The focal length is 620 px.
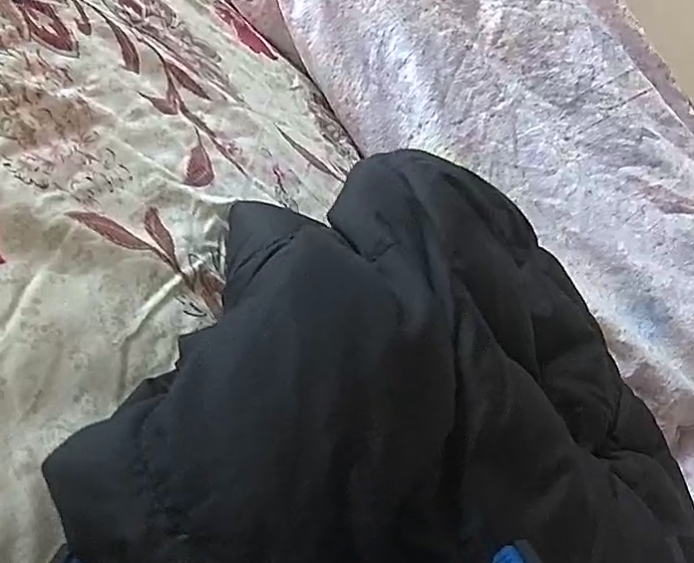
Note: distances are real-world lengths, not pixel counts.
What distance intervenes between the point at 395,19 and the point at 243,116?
18.9 centimetres

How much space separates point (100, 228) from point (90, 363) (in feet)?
0.165

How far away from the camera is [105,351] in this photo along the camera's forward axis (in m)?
0.159

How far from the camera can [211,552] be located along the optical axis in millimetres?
101

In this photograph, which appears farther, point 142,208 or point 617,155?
point 617,155

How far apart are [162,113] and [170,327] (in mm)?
122

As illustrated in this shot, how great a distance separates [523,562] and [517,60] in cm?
47.3

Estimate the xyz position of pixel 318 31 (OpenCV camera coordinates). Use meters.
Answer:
(-0.019, -0.196, 0.449)

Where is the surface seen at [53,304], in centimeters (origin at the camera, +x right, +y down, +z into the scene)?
(-7.9, 0.4, 15.2)

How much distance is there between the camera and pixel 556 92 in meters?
0.496

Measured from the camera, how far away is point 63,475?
0.100 metres

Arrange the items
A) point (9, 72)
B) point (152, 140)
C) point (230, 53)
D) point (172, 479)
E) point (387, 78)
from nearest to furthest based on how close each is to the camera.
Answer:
point (172, 479) < point (9, 72) < point (152, 140) < point (230, 53) < point (387, 78)

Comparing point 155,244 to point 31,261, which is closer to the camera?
point 31,261

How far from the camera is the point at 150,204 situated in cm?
21.7

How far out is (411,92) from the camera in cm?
45.7

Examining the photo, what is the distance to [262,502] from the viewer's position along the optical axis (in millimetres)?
104

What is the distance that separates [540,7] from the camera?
48.0cm

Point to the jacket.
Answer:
(380,443)
